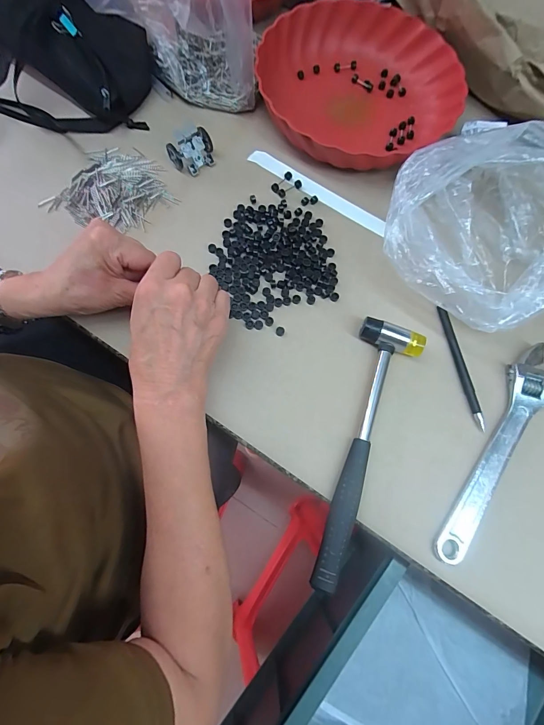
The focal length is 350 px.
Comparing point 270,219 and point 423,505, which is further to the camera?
point 270,219

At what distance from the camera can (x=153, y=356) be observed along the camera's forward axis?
0.887 ft

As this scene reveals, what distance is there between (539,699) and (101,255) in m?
0.776

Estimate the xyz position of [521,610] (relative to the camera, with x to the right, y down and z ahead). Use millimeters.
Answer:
(221, 220, 308)

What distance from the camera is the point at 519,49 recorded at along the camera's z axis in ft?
1.262

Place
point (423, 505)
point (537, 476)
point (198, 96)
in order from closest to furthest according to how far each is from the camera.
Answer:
point (423, 505) < point (537, 476) < point (198, 96)

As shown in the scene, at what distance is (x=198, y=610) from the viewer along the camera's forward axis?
25.5 centimetres

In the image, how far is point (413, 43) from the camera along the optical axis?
447 mm

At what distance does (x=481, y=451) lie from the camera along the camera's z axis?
0.337 meters

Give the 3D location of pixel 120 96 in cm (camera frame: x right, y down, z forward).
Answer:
(-17.8, -31.3, 40.8)

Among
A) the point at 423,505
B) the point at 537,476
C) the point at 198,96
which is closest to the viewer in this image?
the point at 423,505

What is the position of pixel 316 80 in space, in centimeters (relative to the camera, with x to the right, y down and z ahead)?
(5.8, -36.9, 45.5)

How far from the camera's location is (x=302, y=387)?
1.136ft

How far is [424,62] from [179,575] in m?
0.632

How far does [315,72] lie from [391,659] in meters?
0.806

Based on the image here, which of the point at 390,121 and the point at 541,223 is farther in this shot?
the point at 390,121

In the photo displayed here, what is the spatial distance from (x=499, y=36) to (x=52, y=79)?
507mm

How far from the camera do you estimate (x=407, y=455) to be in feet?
1.108

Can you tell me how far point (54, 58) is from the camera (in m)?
0.384

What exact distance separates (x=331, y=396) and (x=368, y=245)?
182 mm

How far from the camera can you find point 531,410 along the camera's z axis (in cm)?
34.6

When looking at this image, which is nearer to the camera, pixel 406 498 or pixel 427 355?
pixel 406 498

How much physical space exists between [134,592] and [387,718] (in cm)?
41.1
